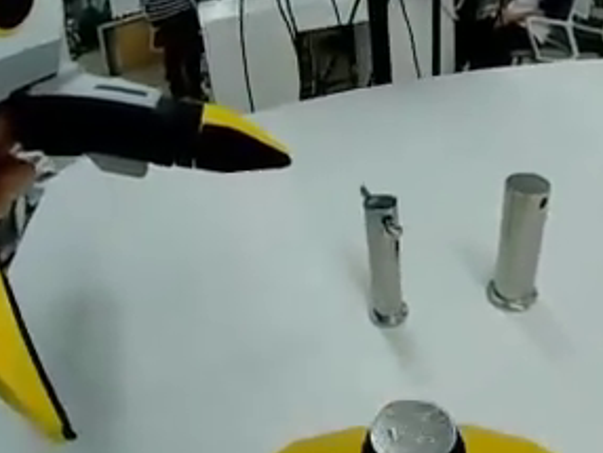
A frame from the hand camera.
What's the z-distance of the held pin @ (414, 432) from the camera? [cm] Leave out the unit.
9.2
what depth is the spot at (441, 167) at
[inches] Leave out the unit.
12.7
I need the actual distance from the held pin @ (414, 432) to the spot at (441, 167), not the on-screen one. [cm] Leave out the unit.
26.2
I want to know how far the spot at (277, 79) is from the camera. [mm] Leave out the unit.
1911
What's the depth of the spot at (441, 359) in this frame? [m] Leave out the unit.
0.179
